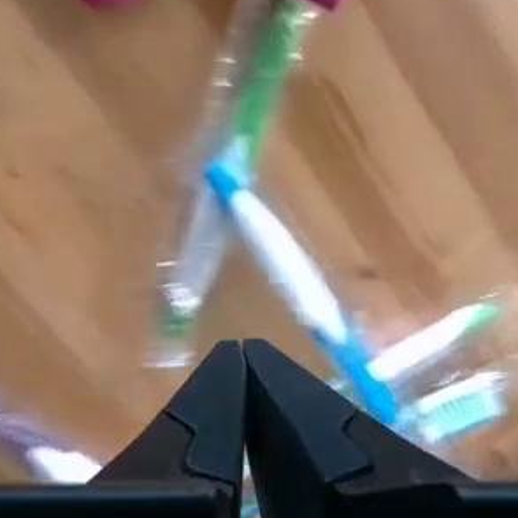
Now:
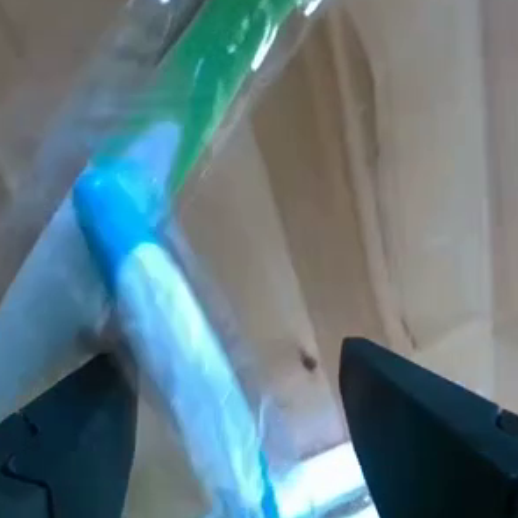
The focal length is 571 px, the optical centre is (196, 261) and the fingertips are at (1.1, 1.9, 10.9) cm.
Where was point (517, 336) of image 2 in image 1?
out of view
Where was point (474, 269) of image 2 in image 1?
[461, 194]
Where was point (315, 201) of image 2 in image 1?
[336, 171]
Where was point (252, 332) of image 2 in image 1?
[327, 252]
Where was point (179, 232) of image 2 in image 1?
[266, 191]
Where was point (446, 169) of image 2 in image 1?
[409, 136]
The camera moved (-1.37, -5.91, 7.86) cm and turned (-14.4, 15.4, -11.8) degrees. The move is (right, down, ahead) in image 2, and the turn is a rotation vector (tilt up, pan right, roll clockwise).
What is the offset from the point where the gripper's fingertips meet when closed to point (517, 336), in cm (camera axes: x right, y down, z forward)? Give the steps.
Match in image 1: out of view, so can't triangulate
Estimated depth ~ 13.4 cm
Right of the camera = (x - centre x) * depth / focal length = (517 - 196) * 13.4 / 571 = 7.5 cm
Down from the camera = (y - centre y) * depth / focal length = (336 - 261) * 13.4 / 571 = 1.8 cm
From the fingertips = (right, down, depth) - fingertips = (7.5, 1.8, 13.4) - (1.1, 1.9, 10.9) = (6.4, -0.1, 2.5) cm
Between the fingers? no
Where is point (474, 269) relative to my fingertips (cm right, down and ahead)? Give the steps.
Match in image 1: (461, 194)
Lens distortion: small
Without the rotation = (461, 194) rotated by (14.4, -15.4, 11.8) degrees = (322, 94)
Shift in y = 94 - 269 = -175 px
Pixels from centre = 94 - 261 = -167 px
Depth = (focal length * move down - pixels from centre * move ahead) / shift = (571 * (-5.91) - (-167) * 7.86) / (-175) = (-3374.61 - (-1312.62)) / (-175) = -2061.99 / (-175) = 11.8 cm
Right of the camera = (x - centre x) * depth / focal length = (474 - 196) * 11.8 / 571 = 5.7 cm
Down from the camera = (y - centre y) * depth / focal length = (269 - 261) * 11.8 / 571 = 0.2 cm
From the fingertips = (right, down, depth) - fingertips = (5.7, 0.2, 11.8) - (1.1, 1.9, 10.9) = (4.6, -1.7, 0.9) cm
Between the fingers? maybe
